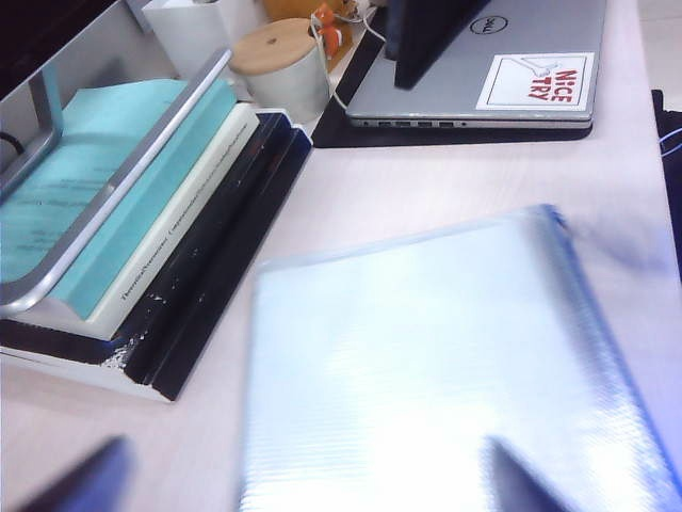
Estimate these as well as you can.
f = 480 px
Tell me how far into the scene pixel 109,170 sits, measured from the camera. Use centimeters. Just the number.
39.2
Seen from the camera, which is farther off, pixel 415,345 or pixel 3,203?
pixel 3,203
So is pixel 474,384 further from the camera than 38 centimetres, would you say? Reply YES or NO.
NO
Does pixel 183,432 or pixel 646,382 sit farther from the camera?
pixel 183,432
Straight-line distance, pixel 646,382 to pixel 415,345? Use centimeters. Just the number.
13.3
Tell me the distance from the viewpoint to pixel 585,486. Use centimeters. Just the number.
24.7
